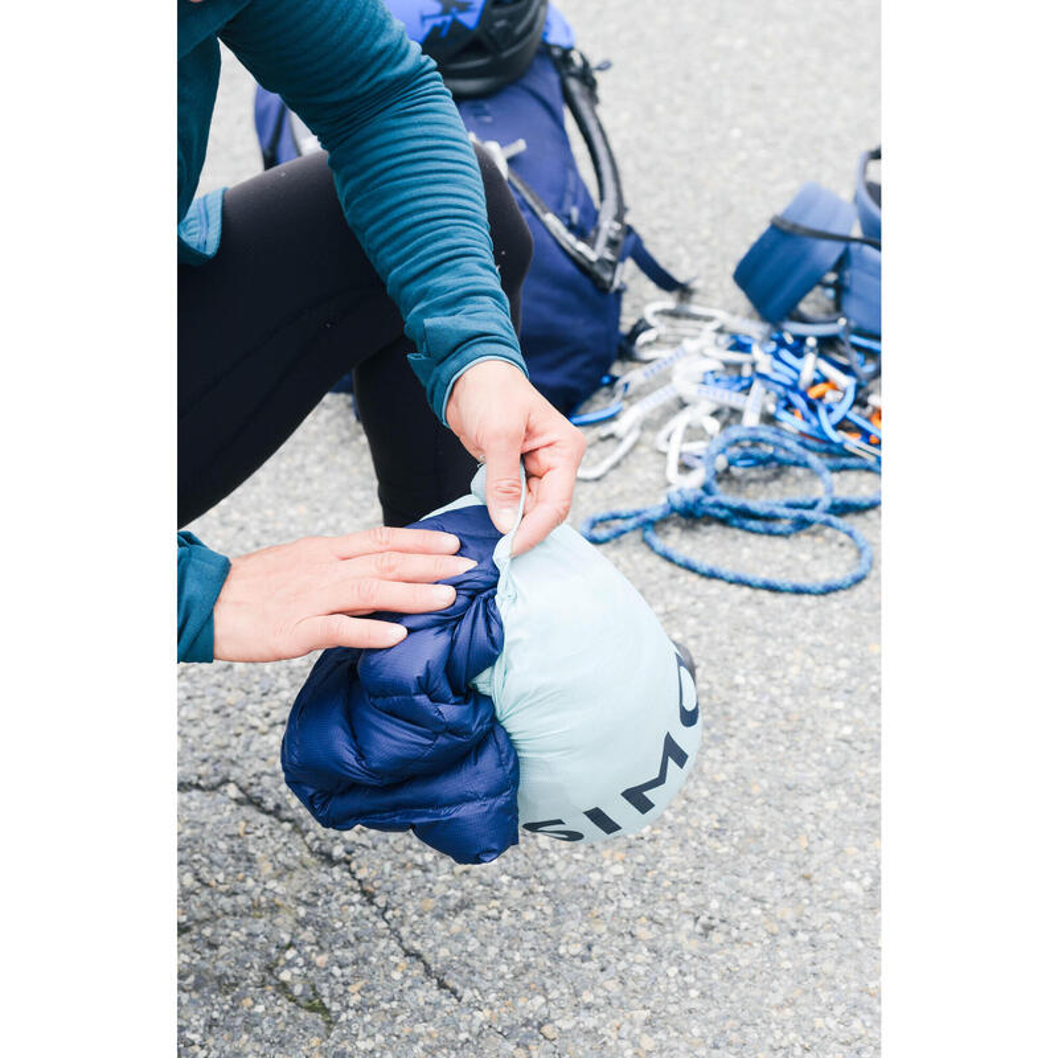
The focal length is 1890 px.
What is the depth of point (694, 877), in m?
1.561
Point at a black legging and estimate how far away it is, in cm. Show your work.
Location: (310, 343)
Edge pixels: (185, 523), (479, 150)
Apparent size = sqrt((479 - 185)^2 + (523 - 150)^2) = 475 px
Real size: about 37.2 cm
Depth = focal length * real size / apparent size = 1890 * 37.2 / 475 = 148.0 cm
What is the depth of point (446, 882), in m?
1.561
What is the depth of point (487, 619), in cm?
126.6
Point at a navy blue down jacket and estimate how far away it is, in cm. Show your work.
Location: (414, 722)
Edge pixels: (385, 828), (475, 505)
Apparent size = sqrt((475 - 385)^2 + (828 - 505)^2) = 335 px
Real size: about 22.6 cm
Depth = focal length * real size / apparent size = 1890 * 22.6 / 335 = 127.5 cm
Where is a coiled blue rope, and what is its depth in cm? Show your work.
Location: (753, 511)
Edge pixels: (583, 524), (880, 503)
Apparent size = sqrt((880 - 583)^2 + (524 - 503)^2) = 298 px
Real size: about 30.9 cm
Depth = focal length * real size / apparent size = 1890 * 30.9 / 298 = 196.0 cm
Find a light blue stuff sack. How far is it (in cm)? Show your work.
Location: (586, 691)
Edge pixels: (483, 468), (628, 833)
Apparent size = sqrt((628 - 483)^2 + (833 - 468)^2) = 393 px
Real size: about 27.1 cm
Depth = focal length * real size / apparent size = 1890 * 27.1 / 393 = 130.3 cm
